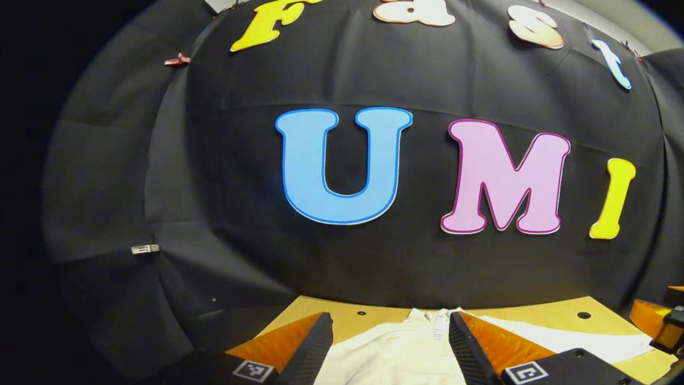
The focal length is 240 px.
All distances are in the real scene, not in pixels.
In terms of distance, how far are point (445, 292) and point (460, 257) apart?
0.455 feet

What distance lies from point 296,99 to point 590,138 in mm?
787

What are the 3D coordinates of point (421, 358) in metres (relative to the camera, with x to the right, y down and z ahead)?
(0.145, 0.395, 0.361)

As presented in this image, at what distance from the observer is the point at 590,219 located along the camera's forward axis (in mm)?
376

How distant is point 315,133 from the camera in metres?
0.557

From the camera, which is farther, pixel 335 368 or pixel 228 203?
pixel 228 203

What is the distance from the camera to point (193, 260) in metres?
0.632

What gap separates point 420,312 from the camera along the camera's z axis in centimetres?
57.2

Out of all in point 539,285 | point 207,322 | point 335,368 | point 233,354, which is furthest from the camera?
point 207,322

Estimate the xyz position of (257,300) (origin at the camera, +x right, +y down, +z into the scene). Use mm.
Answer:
(-312, 404, 710)

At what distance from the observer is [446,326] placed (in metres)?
0.472

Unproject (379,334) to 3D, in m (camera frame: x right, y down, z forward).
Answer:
(0.076, 0.404, 0.494)

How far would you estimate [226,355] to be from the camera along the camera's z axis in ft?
0.240

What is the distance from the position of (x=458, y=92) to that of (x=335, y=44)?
345 mm

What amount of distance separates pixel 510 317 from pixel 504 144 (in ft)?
1.783

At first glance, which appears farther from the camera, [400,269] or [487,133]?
[400,269]

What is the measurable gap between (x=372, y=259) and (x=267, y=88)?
23.42 inches

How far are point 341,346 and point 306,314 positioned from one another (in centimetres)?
18.7

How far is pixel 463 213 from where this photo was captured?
0.492 m

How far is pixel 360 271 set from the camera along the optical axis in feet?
2.012

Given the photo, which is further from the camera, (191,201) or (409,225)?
(191,201)

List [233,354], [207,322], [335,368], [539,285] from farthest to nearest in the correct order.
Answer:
[207,322] > [539,285] > [335,368] > [233,354]

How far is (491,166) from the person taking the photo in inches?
17.81
